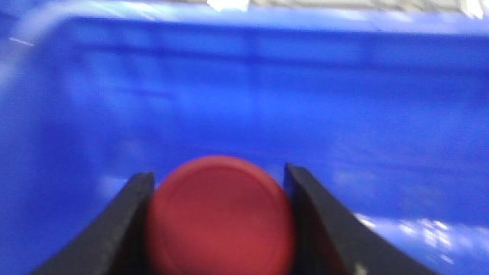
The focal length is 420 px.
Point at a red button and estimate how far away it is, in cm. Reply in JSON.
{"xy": [220, 234], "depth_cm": 9.8}
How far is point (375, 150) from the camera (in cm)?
33.6
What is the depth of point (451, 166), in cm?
33.2
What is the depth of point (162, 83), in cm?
32.4
